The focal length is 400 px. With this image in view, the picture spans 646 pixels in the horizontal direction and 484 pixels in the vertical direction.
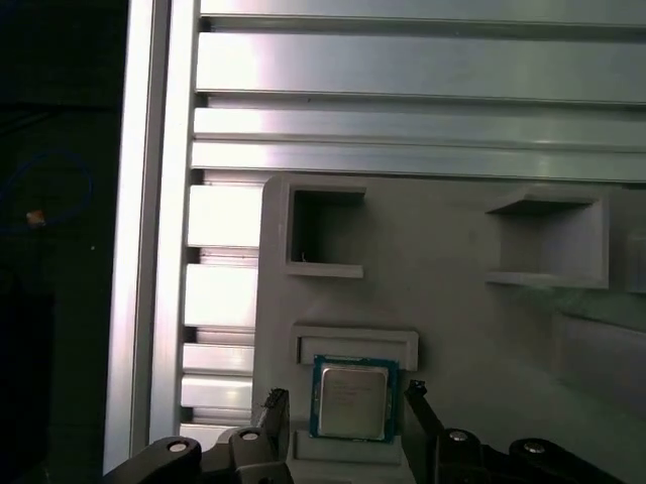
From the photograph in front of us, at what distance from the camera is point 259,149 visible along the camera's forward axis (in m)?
0.203

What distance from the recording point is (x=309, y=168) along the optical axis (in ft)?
0.661

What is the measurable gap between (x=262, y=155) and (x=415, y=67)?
89 mm

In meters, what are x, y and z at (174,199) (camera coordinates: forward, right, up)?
(0.202, -0.075, 0.025)

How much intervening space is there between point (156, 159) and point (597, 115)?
225 millimetres

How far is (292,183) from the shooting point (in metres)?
0.158

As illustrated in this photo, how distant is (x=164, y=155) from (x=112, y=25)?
116.6 centimetres

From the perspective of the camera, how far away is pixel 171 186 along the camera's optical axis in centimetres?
20.2

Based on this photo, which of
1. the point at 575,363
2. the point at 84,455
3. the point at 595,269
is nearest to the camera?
the point at 595,269

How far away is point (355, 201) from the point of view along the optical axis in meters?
0.180

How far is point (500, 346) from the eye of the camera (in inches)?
7.43

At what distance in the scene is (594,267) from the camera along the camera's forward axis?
0.501ft

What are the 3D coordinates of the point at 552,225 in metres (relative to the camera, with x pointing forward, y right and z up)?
(0.181, 0.105, 0.010)

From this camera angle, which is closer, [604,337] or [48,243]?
[604,337]

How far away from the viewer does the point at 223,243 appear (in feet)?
0.661

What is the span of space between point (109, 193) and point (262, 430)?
112.4cm

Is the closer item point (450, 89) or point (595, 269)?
point (595, 269)
